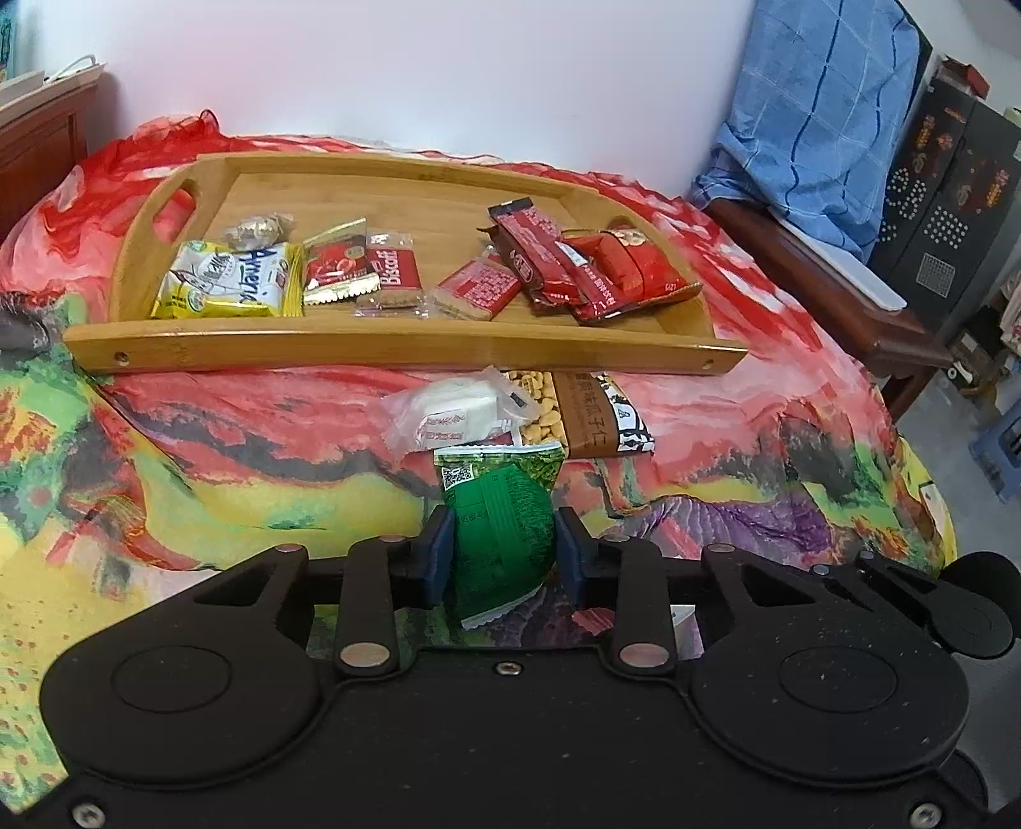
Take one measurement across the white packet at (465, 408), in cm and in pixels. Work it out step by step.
Actual size: about 5.8 cm
Edges: (388, 427), (527, 394)
Apparent size = sqrt((527 - 388)^2 + (427 - 394)^2) = 143 px
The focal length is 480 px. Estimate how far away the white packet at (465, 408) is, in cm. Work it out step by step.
Depth = focal length * actual size / apparent size = 480 * 5.8 / 143 = 19.5 cm
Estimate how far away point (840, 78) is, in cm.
54.0
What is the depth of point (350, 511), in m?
0.166
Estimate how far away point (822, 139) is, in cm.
62.3
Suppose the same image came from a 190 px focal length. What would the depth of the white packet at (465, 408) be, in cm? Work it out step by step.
Depth = focal length * actual size / apparent size = 190 * 5.8 / 143 = 7.7 cm
